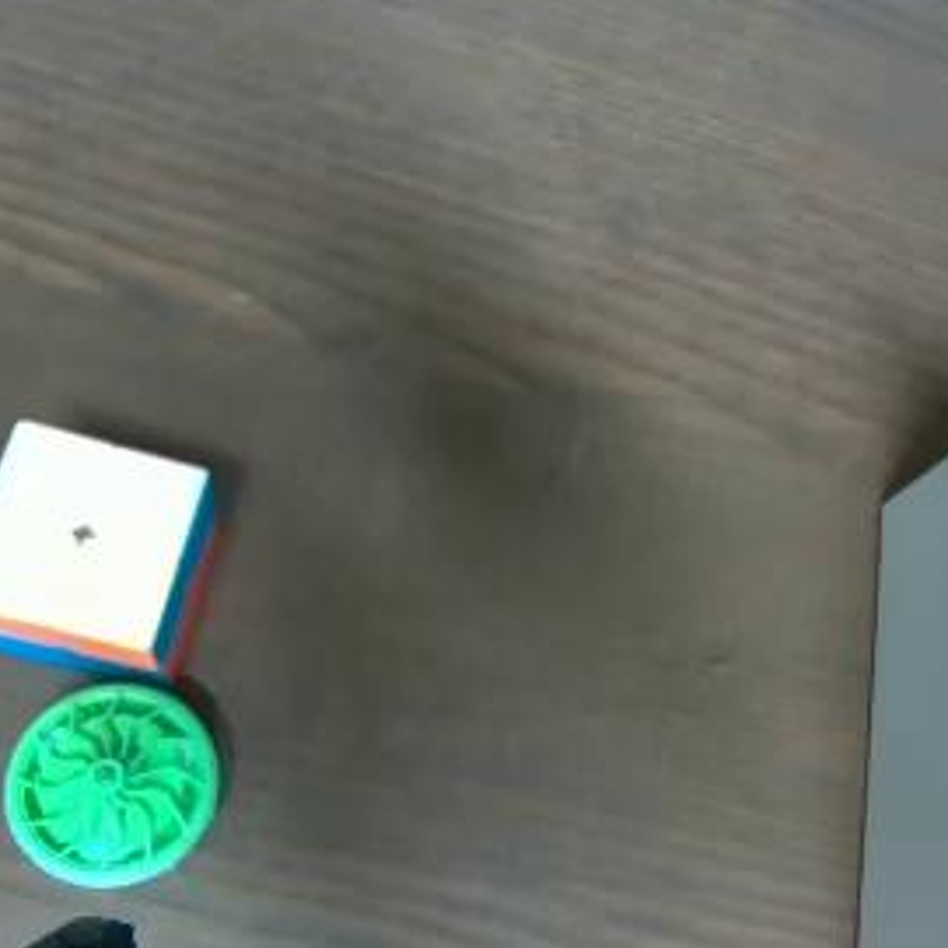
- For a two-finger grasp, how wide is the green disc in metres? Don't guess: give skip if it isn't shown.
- approximately 0.052 meters
